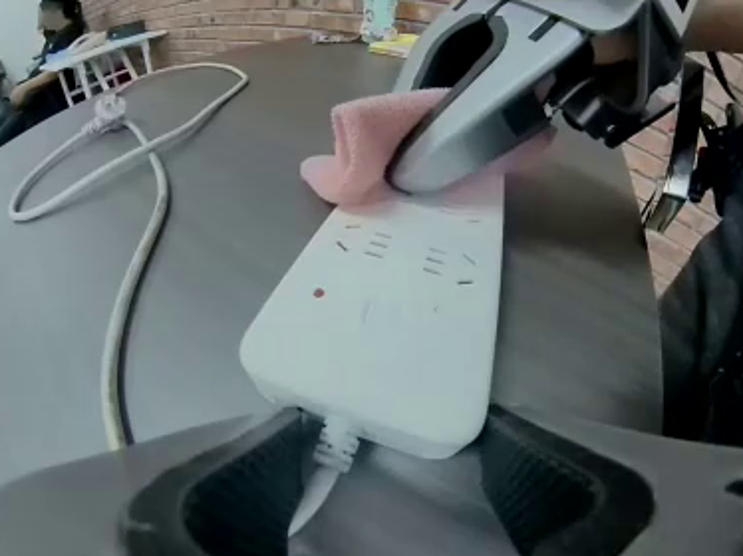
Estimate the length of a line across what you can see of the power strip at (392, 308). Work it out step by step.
Real span: about 8.7 cm
Edge pixels: (268, 296), (498, 320)
Span in the image = sqrt((498 - 268)^2 + (320 - 296)^2) = 231 px
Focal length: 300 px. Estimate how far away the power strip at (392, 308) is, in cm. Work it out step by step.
Depth = focal length * real span / span in the image = 300 * 8.7 / 231 = 11.3 cm
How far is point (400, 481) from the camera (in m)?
0.09
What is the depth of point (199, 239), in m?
0.16
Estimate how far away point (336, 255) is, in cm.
12.4
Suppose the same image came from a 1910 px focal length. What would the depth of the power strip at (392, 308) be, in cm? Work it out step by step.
Depth = focal length * real span / span in the image = 1910 * 8.7 / 231 = 71.9 cm
